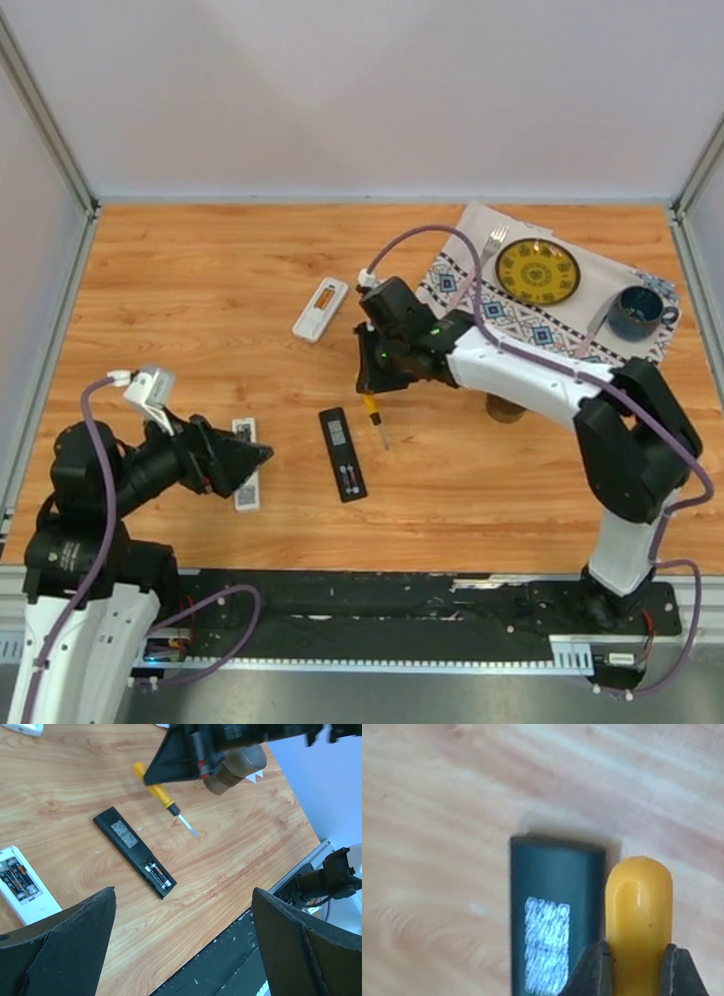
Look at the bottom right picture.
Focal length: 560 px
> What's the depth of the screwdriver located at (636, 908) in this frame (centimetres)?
I'd estimate 13.3 centimetres.
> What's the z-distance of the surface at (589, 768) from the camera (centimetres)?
Roughly 21.5 centimetres from the viewpoint.
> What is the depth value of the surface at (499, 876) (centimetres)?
The surface at (499, 876) sits about 24.7 centimetres away.
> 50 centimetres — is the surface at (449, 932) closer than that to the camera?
Yes.
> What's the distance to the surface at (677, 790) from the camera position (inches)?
Estimated at 7.9 inches.
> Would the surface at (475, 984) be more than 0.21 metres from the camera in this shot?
Yes.
